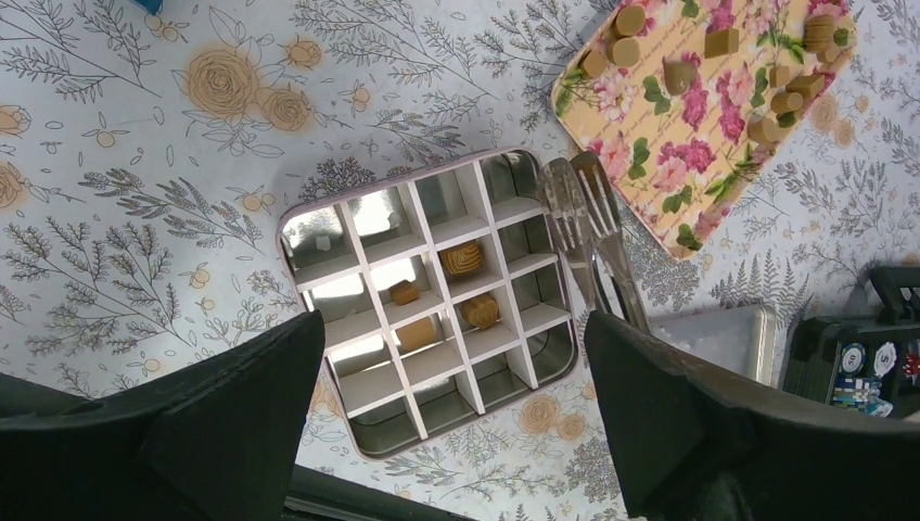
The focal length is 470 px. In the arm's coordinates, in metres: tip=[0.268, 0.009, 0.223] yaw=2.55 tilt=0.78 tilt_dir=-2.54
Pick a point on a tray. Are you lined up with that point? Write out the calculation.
Tray: pixel (704, 141)
Where the gripper would land if lowered vertically: (369, 253)
Offset right in the picture: about 0.314 m
Offset up in the picture: about 0.086 m
Picture right, in the arm's axes = (cos(yaw), sin(yaw)) = (cos(2.55), sin(2.55)) = (-0.830, 0.558)
Picture up, in the arm's axes = (-sin(yaw), cos(yaw)) = (-0.558, -0.830)
Move = offset right * picture right + offset up * picture up = 0.314 * (-0.830, 0.558) + 0.086 * (-0.558, -0.830) = (-0.309, 0.104) m
Goal = tip + move = (0.268, 0.009) + (-0.309, 0.104) = (-0.041, 0.113) m
Distance to move = sqrt((-0.309)^2 + 0.104^2) = 0.326 m
Lined up (within 0.02 m)? 0.326 >= 0.02, so no
